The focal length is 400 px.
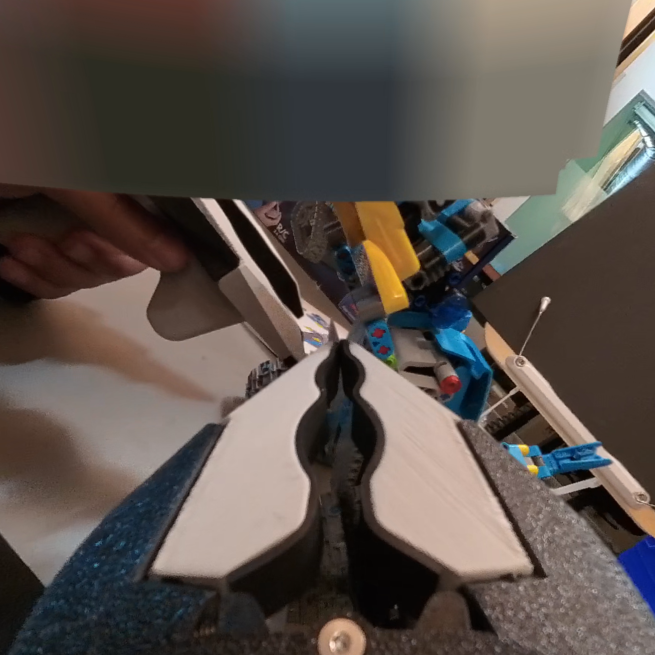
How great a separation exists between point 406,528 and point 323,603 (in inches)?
6.10

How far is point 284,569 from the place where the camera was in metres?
0.064

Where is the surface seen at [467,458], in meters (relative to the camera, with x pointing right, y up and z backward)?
(0.030, -0.028, -0.081)

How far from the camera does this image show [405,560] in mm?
61

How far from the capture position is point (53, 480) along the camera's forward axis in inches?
6.72

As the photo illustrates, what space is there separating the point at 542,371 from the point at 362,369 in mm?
438

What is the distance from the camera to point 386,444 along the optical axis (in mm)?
86

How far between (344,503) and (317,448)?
0.047 m

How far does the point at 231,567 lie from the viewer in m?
0.060

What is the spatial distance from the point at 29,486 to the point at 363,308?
0.506 feet

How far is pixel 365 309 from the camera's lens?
5.42 inches

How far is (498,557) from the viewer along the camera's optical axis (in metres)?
0.059

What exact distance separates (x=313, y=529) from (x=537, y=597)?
1.45 inches

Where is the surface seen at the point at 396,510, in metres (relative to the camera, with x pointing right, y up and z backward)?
(0.013, -0.034, -0.069)

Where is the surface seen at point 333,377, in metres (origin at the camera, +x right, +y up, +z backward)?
(0.003, -0.016, -0.123)

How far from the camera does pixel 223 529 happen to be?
0.219ft

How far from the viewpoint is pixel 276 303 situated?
19.4 cm
